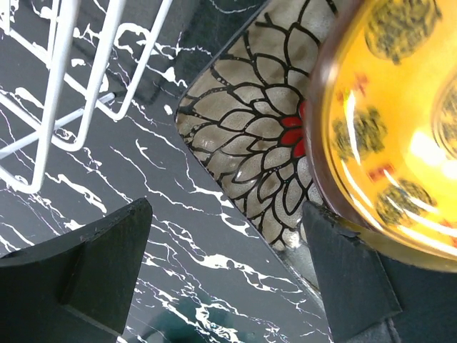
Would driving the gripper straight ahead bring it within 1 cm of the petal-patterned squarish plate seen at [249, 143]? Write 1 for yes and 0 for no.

0

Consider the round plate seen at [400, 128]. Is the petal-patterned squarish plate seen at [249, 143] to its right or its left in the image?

left

